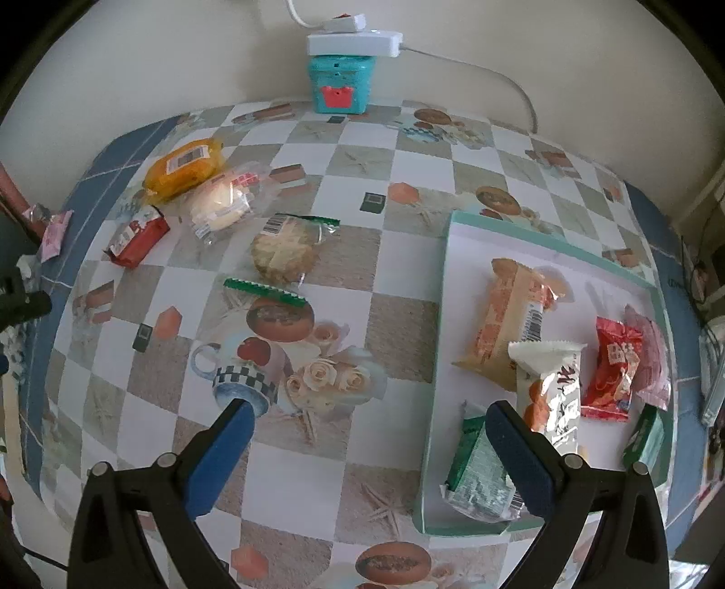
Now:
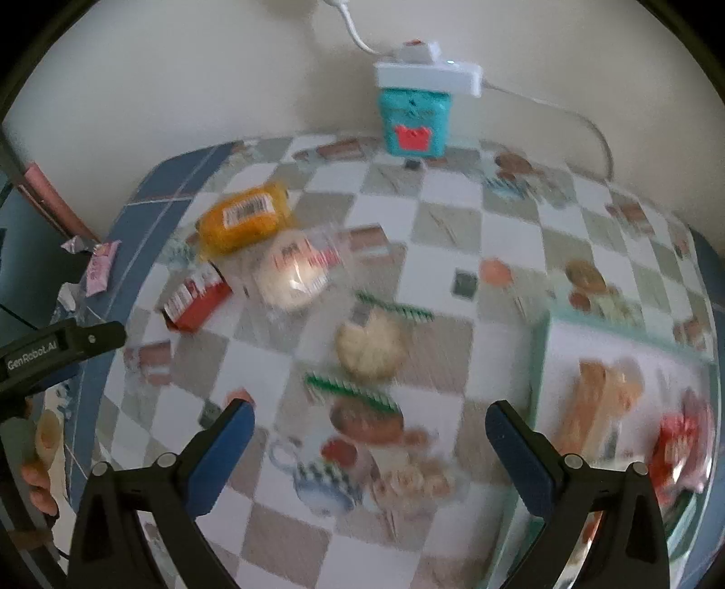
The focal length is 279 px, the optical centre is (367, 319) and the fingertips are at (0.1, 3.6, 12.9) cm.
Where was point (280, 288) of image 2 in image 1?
[207, 208]
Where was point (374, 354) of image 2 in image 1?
[284, 253]
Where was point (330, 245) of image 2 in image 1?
[252, 171]
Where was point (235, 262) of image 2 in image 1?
[174, 205]
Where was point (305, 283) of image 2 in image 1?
[228, 201]
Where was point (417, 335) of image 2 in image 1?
[326, 243]
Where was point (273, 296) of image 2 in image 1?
[200, 216]
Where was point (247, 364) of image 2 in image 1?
[177, 284]
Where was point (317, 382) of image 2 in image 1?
[234, 283]
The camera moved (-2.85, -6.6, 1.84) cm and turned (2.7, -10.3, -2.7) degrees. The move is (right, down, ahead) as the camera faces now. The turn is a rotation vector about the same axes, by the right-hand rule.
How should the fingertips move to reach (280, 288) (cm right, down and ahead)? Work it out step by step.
In image 1: (207, 208)
Lens distortion: too large to triangulate
Depth by eye ≈ 19.6 cm
Right of the camera ≈ -6.4 cm
Down from the camera ≈ -2.2 cm
Offset = (right, down, depth) − fingertips = (-6.4, -2.2, 19.6) − (0.1, 3.6, 12.9) = (-6.5, -5.8, 6.7) cm
Between the fingers? no
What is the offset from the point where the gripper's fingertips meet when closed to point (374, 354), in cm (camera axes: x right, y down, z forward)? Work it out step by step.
In image 1: (284, 253)
Lens distortion: small
Without the rotation = (284, 253) rotated by (-2.7, 10.3, 2.7) degrees = (340, 266)
Parallax in y = 266 − 354 = -88 px
Pixels from centre = 266 − 319 = -53 px
Depth = (focal length × move down − pixels from centre × move ahead) / parallax = (279 × (-6.6) − (-53) × 1.84) / (-88) = (-1841.4 − (-97.52)) / (-88) = -1743.88 / (-88) = 19.8 cm
Right of the camera = (x − centre x) × depth / focal length = (374 − 367) × 19.8 / 279 = 0.5 cm
Down from the camera = (y − centre y) × depth / focal length = (354 − 319) × 19.8 / 279 = 2.5 cm
Offset = (right, down, depth) − fingertips = (0.5, 2.5, 19.8) − (0.1, 3.6, 12.9) = (0.4, -1.1, 6.9) cm
Between the fingers? no
